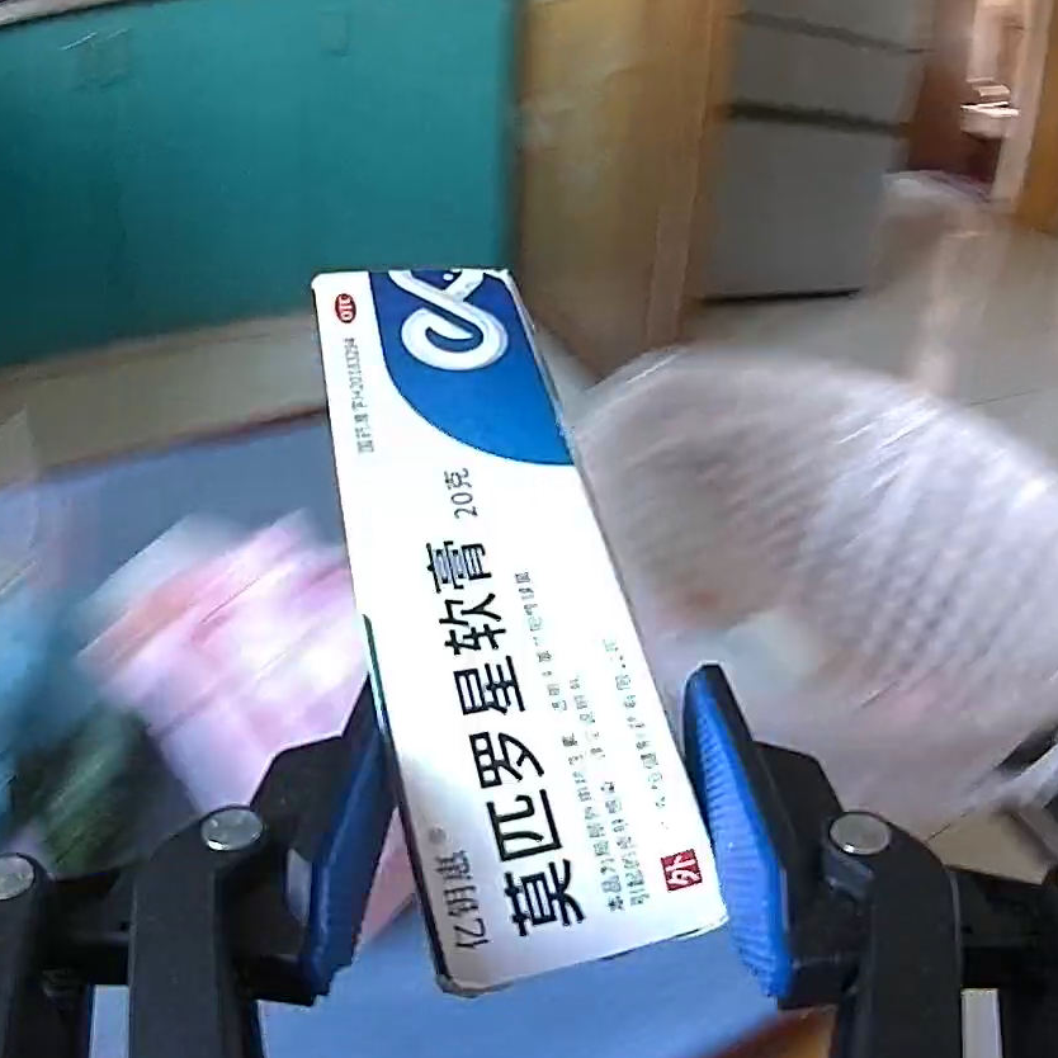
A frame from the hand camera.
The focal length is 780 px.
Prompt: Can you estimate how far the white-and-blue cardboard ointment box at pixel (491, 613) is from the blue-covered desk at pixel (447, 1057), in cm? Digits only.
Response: 15.4

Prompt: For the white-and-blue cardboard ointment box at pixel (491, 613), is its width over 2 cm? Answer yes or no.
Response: Yes.

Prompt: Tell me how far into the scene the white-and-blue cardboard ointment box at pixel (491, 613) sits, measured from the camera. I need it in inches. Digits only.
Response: 4.4

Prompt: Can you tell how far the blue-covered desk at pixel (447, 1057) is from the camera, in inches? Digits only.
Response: 6.9

